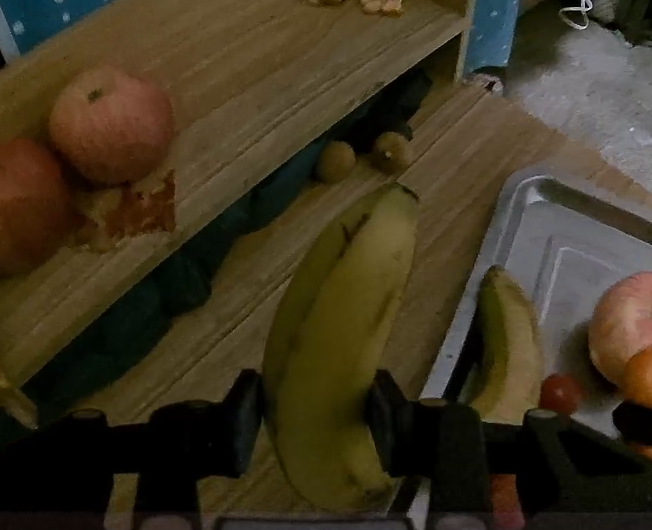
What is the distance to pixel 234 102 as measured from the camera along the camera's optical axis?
0.961 feet

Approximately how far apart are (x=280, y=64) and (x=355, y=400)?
24.7 cm

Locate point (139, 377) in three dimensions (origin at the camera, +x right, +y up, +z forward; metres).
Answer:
(-0.108, -0.066, 0.275)

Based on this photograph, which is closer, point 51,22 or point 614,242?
point 51,22

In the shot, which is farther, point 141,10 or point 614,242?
point 614,242

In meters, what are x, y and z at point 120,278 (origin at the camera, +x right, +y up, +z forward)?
(-0.101, -0.007, 0.235)

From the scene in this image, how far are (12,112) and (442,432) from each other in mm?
259

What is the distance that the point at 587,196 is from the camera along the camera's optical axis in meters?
0.32

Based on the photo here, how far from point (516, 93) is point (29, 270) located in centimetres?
156.1

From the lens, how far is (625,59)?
5.281 feet

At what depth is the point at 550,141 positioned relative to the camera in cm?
36.6

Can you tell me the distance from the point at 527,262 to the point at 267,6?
0.25 metres

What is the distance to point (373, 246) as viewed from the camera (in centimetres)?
12.7

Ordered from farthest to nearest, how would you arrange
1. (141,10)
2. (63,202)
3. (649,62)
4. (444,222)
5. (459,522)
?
(649,62) → (444,222) → (141,10) → (63,202) → (459,522)

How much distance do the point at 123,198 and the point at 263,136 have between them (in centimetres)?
8.5

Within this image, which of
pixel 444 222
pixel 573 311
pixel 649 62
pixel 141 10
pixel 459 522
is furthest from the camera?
pixel 649 62

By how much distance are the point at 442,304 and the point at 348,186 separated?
106 mm

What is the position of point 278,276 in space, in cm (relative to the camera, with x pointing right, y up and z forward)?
(-2.9, -0.7, 30.9)

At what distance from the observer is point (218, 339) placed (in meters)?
0.29

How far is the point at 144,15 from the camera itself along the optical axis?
0.26m

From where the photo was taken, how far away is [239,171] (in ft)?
0.88

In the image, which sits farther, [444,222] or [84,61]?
[444,222]

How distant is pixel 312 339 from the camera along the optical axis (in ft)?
0.43
